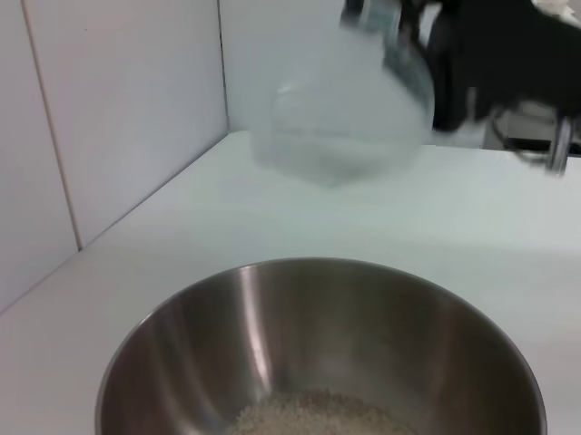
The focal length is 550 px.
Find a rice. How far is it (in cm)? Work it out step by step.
Pixel: (313, 420)
Endpoints: (241, 413), (388, 413)
Apparent size = 388 − 241 = 147 px
Real size ≈ 9.9 cm
Distance = focal length × real size / apparent size = 550 × 9.9 / 147 = 37.0 cm
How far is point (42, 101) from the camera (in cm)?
50.7
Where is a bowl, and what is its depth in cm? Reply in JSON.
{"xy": [273, 327], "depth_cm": 40.1}
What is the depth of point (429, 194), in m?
0.681
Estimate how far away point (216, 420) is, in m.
0.367
